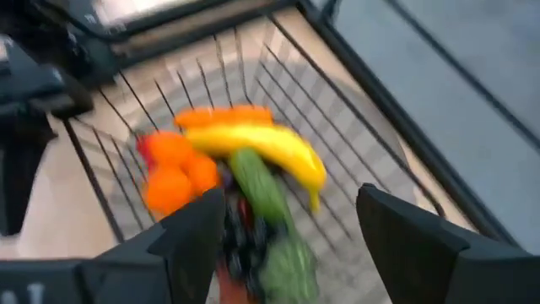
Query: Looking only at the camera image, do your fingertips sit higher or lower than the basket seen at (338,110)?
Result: lower
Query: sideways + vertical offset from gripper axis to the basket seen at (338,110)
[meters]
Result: 0.089 m right, then 0.028 m down
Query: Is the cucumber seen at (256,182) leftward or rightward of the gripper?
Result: left
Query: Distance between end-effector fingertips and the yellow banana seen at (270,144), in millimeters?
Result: 186 mm
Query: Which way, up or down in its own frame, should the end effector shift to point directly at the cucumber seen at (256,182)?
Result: down
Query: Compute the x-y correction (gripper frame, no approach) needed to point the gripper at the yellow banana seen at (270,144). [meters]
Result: 0.011 m left, then 0.040 m down
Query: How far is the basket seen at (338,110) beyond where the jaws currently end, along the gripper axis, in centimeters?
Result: 30.2 cm
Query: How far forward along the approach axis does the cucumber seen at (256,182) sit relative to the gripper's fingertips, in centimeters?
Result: 14.7 cm
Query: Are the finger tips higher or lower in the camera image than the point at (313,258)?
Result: higher
